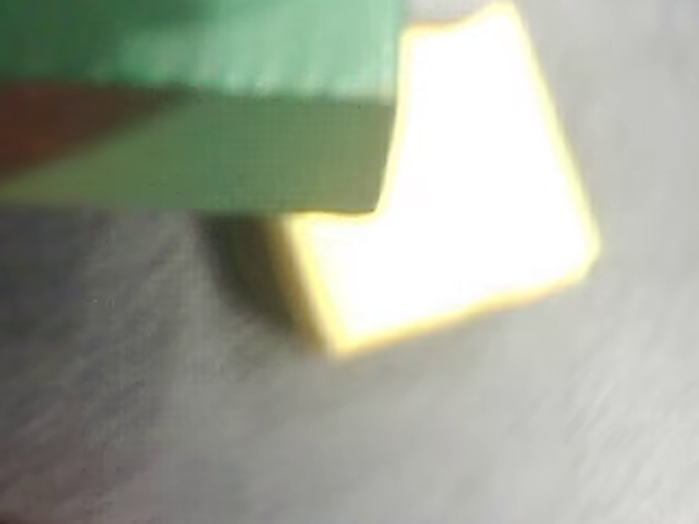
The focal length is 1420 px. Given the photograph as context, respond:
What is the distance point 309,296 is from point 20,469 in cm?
2.9

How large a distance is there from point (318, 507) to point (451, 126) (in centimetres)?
3.3

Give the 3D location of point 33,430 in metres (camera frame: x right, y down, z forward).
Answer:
(-0.025, 0.014, 0.115)

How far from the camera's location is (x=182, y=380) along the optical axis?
0.116 metres

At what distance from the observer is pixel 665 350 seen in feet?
0.397

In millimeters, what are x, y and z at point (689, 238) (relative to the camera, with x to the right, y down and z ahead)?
(30, -2, 123)

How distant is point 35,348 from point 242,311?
0.017 metres

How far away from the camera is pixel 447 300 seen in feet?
0.345

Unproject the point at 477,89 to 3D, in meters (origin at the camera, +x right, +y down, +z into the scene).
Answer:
(0.010, -0.013, 0.107)

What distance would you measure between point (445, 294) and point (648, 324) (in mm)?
25

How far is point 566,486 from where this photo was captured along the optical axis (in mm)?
118

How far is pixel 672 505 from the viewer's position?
11.9cm

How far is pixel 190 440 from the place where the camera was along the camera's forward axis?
0.380 ft

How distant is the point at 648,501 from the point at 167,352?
42mm

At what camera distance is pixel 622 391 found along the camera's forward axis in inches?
4.73

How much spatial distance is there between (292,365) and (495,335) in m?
0.017

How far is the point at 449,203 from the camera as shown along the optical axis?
0.106 metres

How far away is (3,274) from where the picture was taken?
0.381 feet
